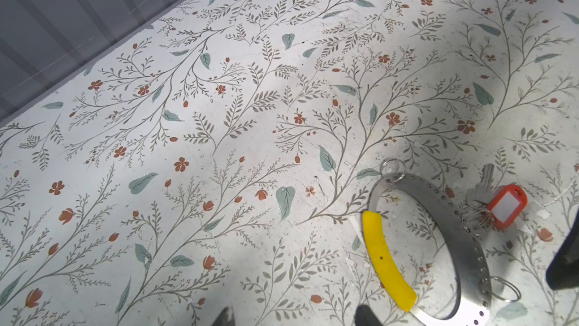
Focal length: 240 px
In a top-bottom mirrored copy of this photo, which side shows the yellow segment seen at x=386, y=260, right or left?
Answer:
right
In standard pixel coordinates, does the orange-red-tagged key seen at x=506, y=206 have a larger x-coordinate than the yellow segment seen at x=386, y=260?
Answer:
yes
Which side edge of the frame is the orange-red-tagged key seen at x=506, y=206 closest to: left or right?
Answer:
right
